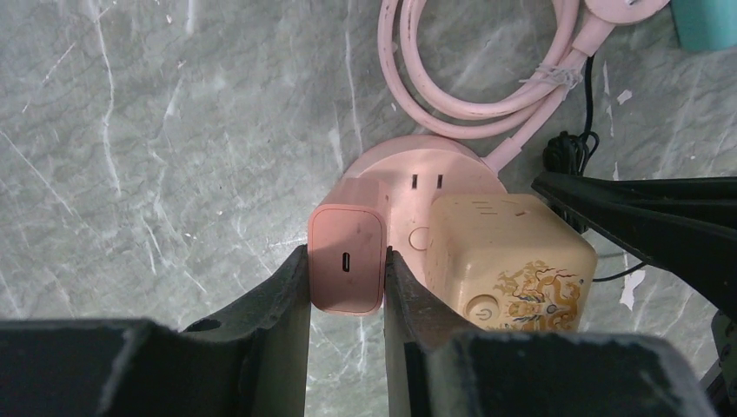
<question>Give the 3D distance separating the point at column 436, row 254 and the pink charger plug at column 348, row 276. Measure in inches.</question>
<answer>2.2 inches</answer>
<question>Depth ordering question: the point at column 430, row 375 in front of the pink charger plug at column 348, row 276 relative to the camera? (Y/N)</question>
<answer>Y</answer>
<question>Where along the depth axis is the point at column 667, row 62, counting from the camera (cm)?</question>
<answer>19.5 centimeters</answer>
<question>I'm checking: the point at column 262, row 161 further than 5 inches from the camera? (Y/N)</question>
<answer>Y</answer>
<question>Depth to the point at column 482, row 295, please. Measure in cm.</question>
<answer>14.6 centimeters</answer>
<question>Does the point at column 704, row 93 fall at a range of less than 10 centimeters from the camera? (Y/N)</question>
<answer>N</answer>
